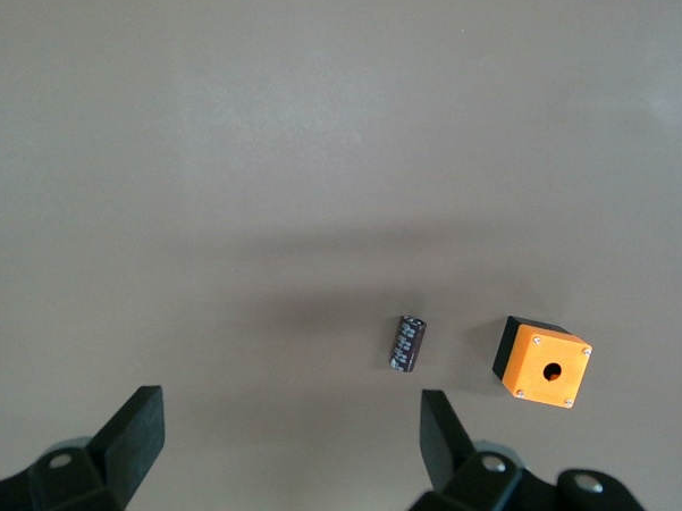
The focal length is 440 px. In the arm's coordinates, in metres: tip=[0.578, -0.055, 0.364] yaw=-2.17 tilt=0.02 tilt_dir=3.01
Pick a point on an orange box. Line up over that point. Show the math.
Orange box: pixel (540, 363)
Where the gripper would land: (311, 250)
Gap right in the image ≈ 0.257 m
Gap up in the image ≈ -0.124 m
Image right, in the arm's axes = (cos(yaw), sin(yaw)) = (cos(-2.17), sin(-2.17)) = (-0.564, -0.826)
Image up, in the arm's axes = (-sin(yaw), cos(yaw)) = (0.826, -0.564)
Move = gap right × image right + gap up × image up = 0.257 × (-0.564, -0.826) + (-0.124) × (0.826, -0.564) = (-0.247, -0.142) m
Goal = tip + move = (0.578, -0.055) + (-0.247, -0.142) = (0.331, -0.197) m
Distance to move = √((-0.247)² + (-0.142)²) = 0.285 m
Lined up to begin with (within 0.02 m)? 0.285 ≥ 0.02, so no
